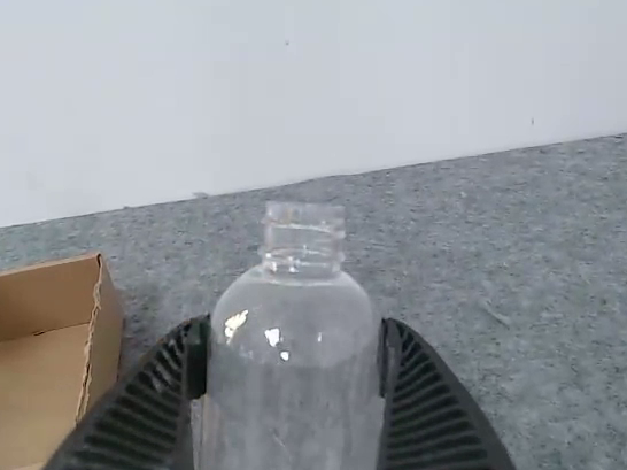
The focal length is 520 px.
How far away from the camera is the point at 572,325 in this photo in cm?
29.6

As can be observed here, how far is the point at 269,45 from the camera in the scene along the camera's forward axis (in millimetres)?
421

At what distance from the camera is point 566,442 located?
240 mm

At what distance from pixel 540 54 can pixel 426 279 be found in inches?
9.70

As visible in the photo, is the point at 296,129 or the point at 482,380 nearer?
the point at 482,380

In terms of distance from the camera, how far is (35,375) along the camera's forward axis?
0.996 feet

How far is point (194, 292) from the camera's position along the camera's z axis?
1.156 ft

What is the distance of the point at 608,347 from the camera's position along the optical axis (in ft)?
0.927

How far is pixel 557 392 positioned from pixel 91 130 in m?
0.400

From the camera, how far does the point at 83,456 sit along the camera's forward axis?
0.273 ft

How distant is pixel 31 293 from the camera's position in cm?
31.8

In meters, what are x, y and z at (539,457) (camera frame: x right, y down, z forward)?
(0.100, 0.098, 0.236)

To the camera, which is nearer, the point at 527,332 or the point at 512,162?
the point at 527,332

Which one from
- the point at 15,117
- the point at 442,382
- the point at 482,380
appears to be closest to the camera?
the point at 442,382

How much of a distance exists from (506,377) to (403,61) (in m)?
0.276

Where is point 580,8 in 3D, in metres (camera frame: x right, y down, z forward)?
(0.221, -0.188, 0.435)

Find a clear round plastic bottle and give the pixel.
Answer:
[286, 410]

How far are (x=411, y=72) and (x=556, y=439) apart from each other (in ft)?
1.009
